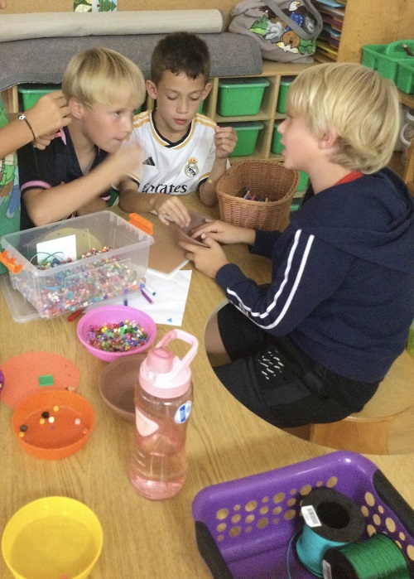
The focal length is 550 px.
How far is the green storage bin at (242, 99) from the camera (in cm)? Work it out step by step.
Edge pixels: (218, 86), (268, 86)
Actual span ≈ 26.6 cm
Span in the image = 268 - 218 = 50 px
Distance = focal length × actual span / span in the image = 550 × 26.6 / 50 = 292.6 cm
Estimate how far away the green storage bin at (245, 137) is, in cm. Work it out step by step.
Edge pixels: (247, 122), (247, 156)
Actual span ≈ 19.3 cm
Span in the image = 156 - 122 = 34 px
Distance = focal length × actual span / span in the image = 550 × 19.3 / 34 = 312.2 cm
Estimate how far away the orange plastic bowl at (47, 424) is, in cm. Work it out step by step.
Edge pixels: (11, 424), (94, 424)
Actual span ≈ 13.6 cm
Span in the image = 94 - 11 = 83 px
Distance = focal length × actual span / span in the image = 550 × 13.6 / 83 = 90.1 cm
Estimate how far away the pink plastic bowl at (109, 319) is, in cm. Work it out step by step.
Edge pixels: (76, 333), (156, 333)
Actual span ≈ 16.7 cm
Span in the image = 156 - 76 = 80 px
Distance = focal length × actual span / span in the image = 550 × 16.7 / 80 = 114.8 cm
